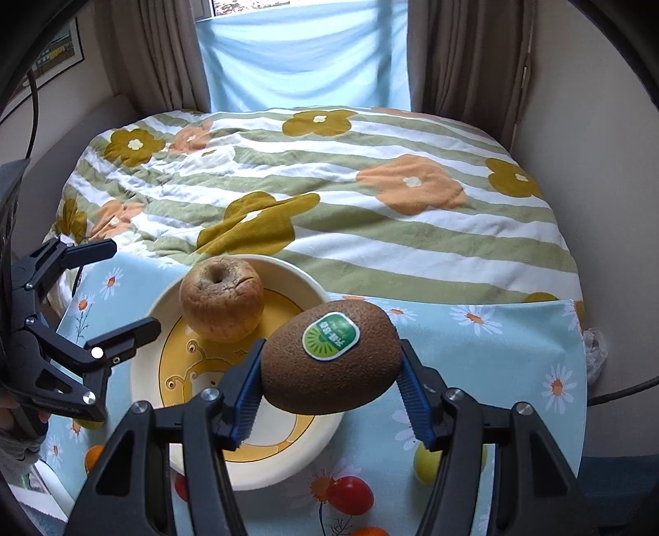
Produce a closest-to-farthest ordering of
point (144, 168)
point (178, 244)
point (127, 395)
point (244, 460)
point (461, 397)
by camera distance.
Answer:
point (461, 397), point (244, 460), point (127, 395), point (178, 244), point (144, 168)

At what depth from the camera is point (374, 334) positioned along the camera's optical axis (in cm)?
9.6

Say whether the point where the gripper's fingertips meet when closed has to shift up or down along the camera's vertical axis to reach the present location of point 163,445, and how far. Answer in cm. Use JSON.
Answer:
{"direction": "down", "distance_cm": 1.8}

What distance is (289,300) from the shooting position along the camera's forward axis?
0.750ft

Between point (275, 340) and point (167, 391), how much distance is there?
0.573 ft

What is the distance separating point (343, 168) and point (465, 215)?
34.9 centimetres

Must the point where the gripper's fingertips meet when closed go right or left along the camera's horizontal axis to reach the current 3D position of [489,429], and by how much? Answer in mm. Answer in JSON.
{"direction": "right", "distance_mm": 50}

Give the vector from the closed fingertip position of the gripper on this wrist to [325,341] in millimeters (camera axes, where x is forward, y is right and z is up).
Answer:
(-37, -3, 14)

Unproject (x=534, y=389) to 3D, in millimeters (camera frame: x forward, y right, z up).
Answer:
(169, 199, -105)

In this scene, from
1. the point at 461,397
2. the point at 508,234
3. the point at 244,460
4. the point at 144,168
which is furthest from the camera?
the point at 144,168

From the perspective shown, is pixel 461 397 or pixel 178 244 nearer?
pixel 461 397

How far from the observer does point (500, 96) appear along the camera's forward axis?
2.432ft

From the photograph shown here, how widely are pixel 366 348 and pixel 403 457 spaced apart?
0.138 meters

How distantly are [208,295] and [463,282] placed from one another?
43.1 centimetres

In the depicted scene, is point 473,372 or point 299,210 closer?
point 473,372

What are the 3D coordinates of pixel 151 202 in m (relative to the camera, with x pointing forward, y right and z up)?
(0.694, -0.625, 0.278)

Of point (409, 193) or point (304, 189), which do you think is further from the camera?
point (304, 189)

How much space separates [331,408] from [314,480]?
12.3cm

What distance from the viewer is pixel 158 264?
28.2 centimetres

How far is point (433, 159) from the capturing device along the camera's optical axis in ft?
2.159

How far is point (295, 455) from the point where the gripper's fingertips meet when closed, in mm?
88

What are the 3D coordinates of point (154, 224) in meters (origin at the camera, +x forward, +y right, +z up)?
(0.626, -0.537, 0.176)

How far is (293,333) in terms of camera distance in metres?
0.099

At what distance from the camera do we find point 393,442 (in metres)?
0.166

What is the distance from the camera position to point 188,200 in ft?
2.128

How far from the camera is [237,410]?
68 mm

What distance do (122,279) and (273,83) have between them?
1.311 m
